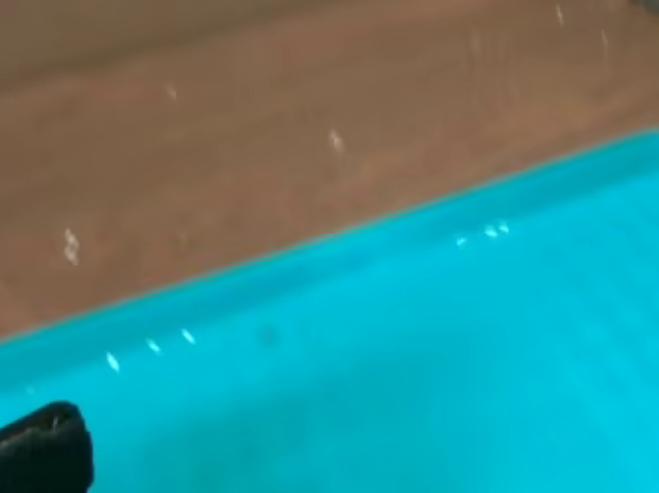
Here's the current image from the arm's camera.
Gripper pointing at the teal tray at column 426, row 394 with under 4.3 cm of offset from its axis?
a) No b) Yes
a)
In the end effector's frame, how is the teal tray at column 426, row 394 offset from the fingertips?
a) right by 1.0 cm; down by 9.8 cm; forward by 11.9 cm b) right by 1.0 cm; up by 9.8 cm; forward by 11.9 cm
a)
